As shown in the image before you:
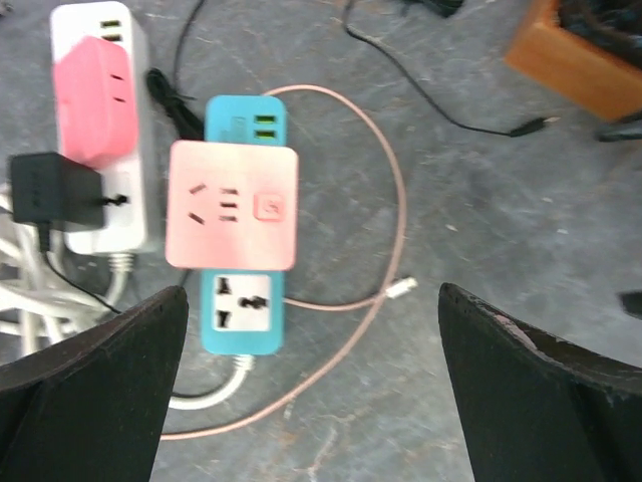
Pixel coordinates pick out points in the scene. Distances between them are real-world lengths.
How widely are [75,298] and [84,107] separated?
0.344ft

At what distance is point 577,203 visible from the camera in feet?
1.01

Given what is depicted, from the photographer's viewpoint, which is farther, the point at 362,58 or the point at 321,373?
the point at 362,58

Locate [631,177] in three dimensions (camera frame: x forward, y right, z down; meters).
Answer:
(0.312, 0.223, -0.046)

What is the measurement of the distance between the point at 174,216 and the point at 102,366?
11.6 centimetres

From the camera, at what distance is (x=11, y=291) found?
0.703ft

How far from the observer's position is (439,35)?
0.31m

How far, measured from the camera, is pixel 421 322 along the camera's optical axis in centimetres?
29.6

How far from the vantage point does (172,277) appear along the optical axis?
0.29 m

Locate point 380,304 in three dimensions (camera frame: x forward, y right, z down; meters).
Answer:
(0.295, 0.040, 0.043)

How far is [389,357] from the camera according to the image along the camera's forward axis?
0.29m

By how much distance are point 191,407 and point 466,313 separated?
218 mm

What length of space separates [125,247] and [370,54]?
21.1 cm

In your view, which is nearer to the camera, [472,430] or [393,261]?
[472,430]

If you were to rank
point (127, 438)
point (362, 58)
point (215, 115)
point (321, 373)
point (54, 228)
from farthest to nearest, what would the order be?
point (362, 58) → point (321, 373) → point (215, 115) → point (54, 228) → point (127, 438)

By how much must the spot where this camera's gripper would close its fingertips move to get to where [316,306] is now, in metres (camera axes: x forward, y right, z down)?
(0.142, 0.000, 0.025)

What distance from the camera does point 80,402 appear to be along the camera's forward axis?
81 mm

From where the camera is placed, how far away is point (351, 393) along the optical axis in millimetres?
290

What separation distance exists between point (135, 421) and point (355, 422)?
210mm

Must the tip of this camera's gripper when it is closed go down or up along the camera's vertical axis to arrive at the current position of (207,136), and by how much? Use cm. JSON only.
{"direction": "up", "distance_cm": 8.3}

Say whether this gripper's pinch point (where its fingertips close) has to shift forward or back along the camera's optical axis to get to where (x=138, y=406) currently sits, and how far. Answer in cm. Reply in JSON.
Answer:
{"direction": "back", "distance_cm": 4.1}

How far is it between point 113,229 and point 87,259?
46 mm

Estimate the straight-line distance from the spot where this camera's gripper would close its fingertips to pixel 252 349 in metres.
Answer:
0.12

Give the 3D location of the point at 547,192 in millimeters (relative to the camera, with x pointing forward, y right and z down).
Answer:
(308, 160, -34)

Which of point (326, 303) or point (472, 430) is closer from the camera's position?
point (472, 430)

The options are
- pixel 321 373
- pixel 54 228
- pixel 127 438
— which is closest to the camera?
pixel 127 438

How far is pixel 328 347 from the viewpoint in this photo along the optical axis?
11.49 inches
